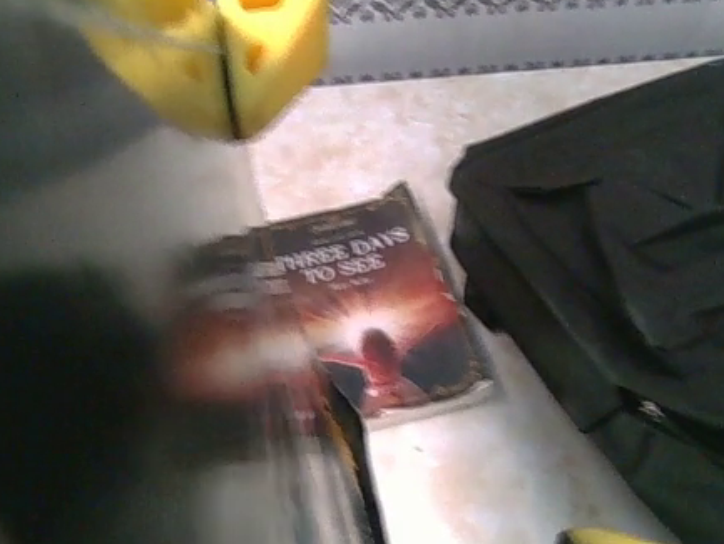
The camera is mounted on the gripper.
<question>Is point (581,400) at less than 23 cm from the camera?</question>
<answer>Nope</answer>
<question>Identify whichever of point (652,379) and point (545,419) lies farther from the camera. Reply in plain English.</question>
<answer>From the camera's viewpoint, the farther of point (652,379) and point (545,419) is point (545,419).</answer>
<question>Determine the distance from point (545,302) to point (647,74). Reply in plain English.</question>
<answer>The distance of point (545,302) from point (647,74) is about 45.8 cm.</answer>
